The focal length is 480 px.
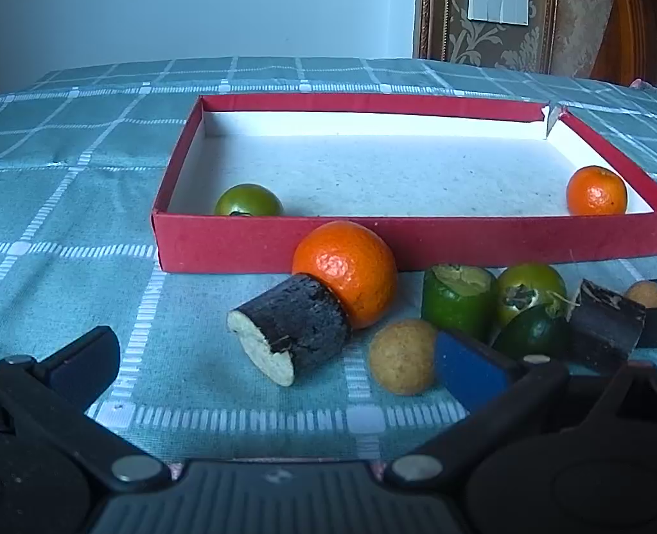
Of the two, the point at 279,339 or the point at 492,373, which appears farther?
the point at 279,339

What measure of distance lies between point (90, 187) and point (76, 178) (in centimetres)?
2.2

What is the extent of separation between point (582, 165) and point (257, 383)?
1.076 ft

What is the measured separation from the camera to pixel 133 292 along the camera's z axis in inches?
8.41

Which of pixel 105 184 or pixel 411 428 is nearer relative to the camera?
pixel 411 428

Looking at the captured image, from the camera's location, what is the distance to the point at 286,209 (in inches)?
11.01

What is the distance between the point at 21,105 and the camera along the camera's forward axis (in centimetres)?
45.5

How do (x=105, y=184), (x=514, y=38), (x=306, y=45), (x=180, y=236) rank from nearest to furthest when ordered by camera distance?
(x=180, y=236)
(x=105, y=184)
(x=306, y=45)
(x=514, y=38)

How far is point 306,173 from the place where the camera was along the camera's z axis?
0.319 m

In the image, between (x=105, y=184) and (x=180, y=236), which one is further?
(x=105, y=184)

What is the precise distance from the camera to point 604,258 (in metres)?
0.256

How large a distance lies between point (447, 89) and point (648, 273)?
1.153 feet

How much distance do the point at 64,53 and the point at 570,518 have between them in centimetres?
91.0

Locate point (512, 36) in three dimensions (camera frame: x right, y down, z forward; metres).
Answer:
(0.423, -0.495, 0.923)

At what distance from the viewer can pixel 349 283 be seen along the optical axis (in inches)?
7.06

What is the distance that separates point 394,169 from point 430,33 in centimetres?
65.9

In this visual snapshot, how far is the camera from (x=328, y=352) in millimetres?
173

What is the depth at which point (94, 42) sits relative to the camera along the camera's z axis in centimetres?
70.6

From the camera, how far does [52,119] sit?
0.407 m

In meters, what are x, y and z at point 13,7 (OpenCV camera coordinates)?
(-0.543, -0.444, 0.609)

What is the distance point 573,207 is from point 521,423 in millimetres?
247

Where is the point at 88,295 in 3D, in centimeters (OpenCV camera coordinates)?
(-11.3, 1.6, 20.8)

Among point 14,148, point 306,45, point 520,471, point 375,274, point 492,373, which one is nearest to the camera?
point 520,471
